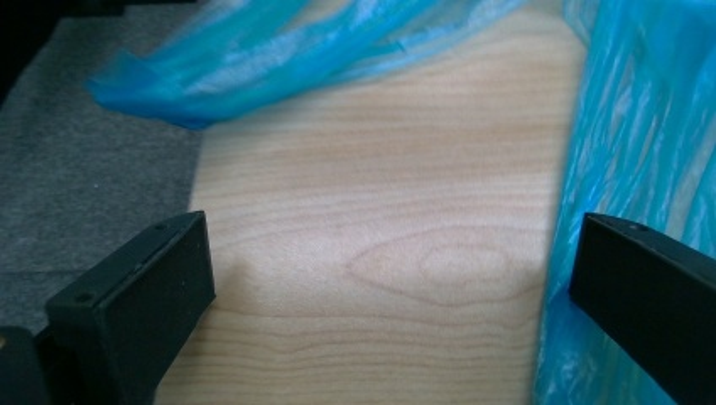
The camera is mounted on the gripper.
Between the point at x=124, y=194 and the point at x=382, y=333, the one that lies farther from the camera is the point at x=124, y=194.
Between the point at x=527, y=388 and the point at x=124, y=194, the distance is 113 cm.
The camera is separated from the point at x=31, y=245 by 95 cm.
The distance between the lens and the point at x=162, y=178 is 103 cm.
Of the point at x=527, y=388 and the point at x=127, y=171, the lower depth value goes to the point at x=527, y=388.
